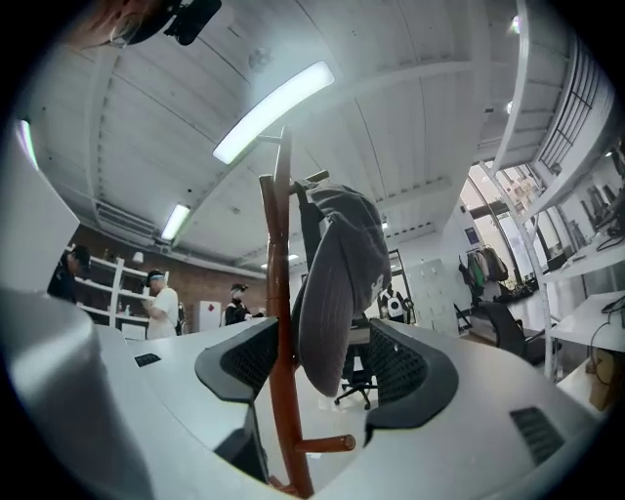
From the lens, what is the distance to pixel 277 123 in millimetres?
972

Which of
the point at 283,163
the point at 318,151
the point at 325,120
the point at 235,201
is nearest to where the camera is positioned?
the point at 283,163

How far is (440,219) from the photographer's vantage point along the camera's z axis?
120.00 inches

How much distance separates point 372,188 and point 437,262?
96.61 inches

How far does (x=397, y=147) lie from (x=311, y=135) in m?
1.073

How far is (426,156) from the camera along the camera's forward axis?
5.108 ft

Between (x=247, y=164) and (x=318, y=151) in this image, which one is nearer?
(x=247, y=164)

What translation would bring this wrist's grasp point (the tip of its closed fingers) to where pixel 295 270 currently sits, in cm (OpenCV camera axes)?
(-72.8, 65.8, 465.8)

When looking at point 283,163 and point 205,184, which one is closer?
point 283,163

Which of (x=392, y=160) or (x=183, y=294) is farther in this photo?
(x=183, y=294)

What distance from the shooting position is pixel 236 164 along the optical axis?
125.4 cm

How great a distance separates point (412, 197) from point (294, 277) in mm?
3889

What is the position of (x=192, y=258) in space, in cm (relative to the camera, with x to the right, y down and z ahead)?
(-299.8, 21.4, 290.9)

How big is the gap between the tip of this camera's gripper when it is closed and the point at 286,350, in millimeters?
71

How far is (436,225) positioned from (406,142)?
2.767 metres

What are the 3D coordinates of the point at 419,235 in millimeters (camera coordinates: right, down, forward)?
(2681, -359, 3430)

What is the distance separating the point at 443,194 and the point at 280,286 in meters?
3.328

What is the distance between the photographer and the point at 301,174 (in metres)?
1.782

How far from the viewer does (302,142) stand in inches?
53.83

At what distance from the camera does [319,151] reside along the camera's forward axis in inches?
59.23

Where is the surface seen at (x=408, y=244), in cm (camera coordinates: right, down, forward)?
(240.1, -12.7, 353.1)

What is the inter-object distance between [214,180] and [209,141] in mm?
572

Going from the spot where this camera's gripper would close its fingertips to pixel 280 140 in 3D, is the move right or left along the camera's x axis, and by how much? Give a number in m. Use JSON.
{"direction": "left", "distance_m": 0.088}

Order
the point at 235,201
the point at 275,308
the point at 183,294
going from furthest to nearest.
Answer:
the point at 183,294
the point at 235,201
the point at 275,308

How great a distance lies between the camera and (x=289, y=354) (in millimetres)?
139

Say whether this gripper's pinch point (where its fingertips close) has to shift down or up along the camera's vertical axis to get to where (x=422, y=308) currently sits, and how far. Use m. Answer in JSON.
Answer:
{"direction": "down", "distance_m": 1.283}

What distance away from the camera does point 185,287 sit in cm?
279.4
